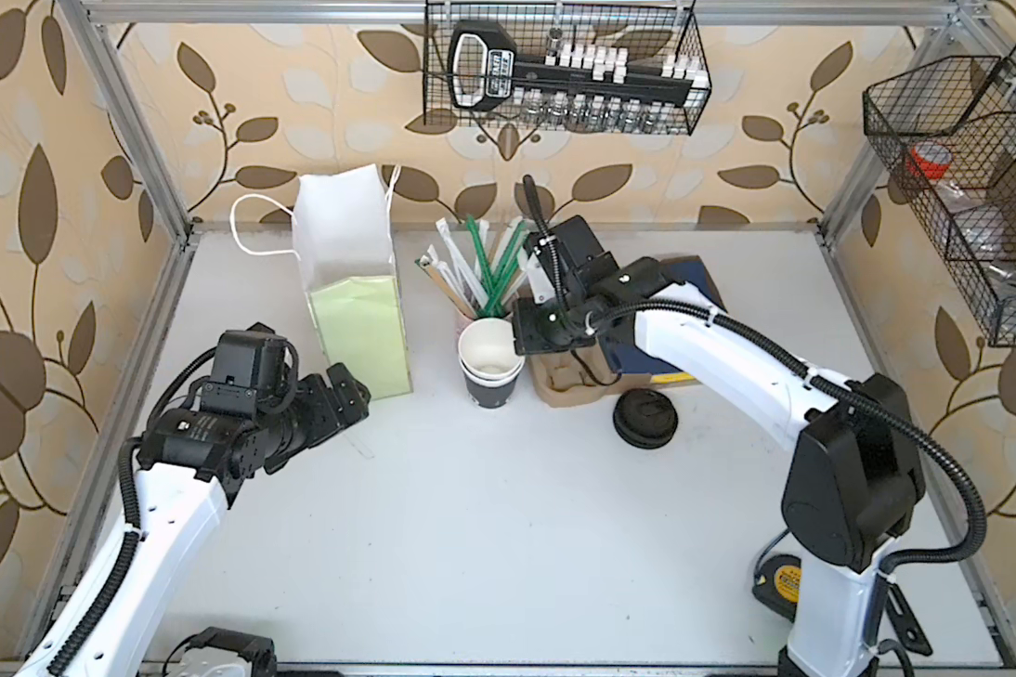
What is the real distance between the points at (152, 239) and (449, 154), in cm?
53.8
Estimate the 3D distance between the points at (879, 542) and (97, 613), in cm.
57.1
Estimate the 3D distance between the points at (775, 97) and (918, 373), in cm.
47.6
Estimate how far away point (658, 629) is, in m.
0.827
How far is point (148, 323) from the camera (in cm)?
116.0
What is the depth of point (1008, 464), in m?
0.873
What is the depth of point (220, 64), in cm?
102.9
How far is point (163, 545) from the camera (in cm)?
47.5
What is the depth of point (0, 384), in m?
0.805
